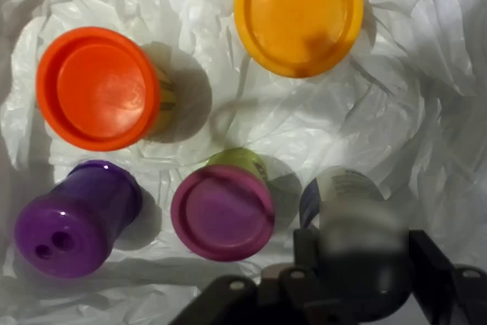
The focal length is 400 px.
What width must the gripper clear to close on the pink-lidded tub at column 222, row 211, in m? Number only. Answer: 0.05
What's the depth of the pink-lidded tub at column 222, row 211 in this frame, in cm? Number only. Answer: 20
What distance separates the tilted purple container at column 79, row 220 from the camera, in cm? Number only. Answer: 20
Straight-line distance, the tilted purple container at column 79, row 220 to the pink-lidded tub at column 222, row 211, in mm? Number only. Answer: 69
